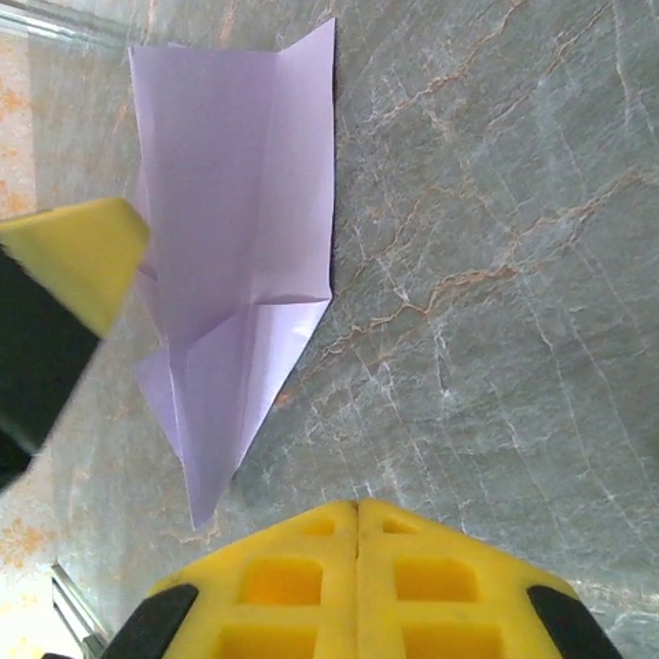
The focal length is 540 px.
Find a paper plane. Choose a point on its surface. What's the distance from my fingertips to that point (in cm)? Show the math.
Where the fingertips would meet: at (363, 526), depth ≈ 9.3 cm
Paper plane: at (239, 234), depth ≈ 21.4 cm
Ahead = object depth − fingertip depth = 21.4 − 9.3 = 12.1 cm
Right of the fingertips ≈ -4.9 cm
Down from the fingertips ≈ -7.1 cm
Straight-line distance = √(ahead² + right² + down²) = √(12.1² + (-4.9)² + (-7.1)²) = 14.9 cm
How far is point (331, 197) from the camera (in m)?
0.183
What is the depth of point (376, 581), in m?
0.065
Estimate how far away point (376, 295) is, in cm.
16.7
